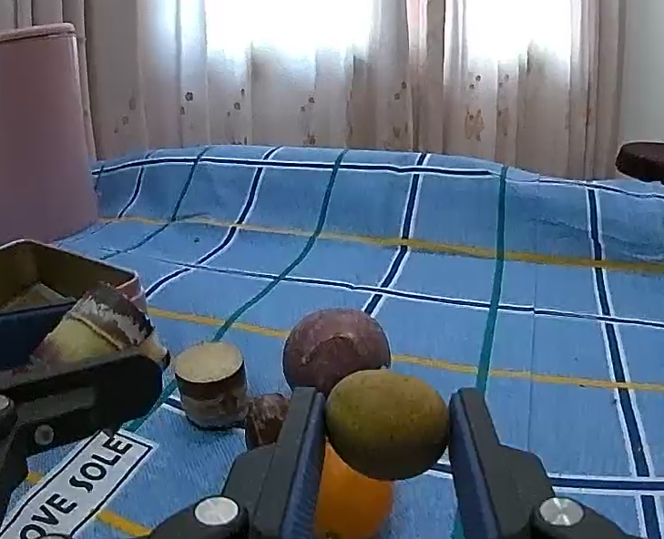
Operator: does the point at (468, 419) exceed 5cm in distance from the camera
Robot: Yes.
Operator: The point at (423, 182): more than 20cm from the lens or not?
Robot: Yes.
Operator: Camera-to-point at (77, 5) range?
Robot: About 96.6cm from the camera.
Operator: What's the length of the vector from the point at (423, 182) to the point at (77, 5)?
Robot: Somewhere around 90.4cm.
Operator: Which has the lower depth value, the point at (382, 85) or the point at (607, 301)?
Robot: The point at (607, 301), I think.
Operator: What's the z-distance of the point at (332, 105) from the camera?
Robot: About 143.1cm from the camera.
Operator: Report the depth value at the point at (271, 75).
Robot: Depth: 134.0cm.
